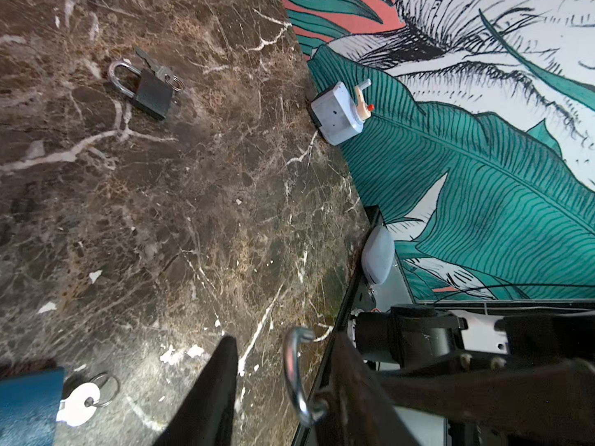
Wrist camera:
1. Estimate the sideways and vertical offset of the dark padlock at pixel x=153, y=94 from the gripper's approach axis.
left: 10.6 cm / up: 4.9 cm
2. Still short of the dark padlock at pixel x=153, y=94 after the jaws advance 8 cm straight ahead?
yes
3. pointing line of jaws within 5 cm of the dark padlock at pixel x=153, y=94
no
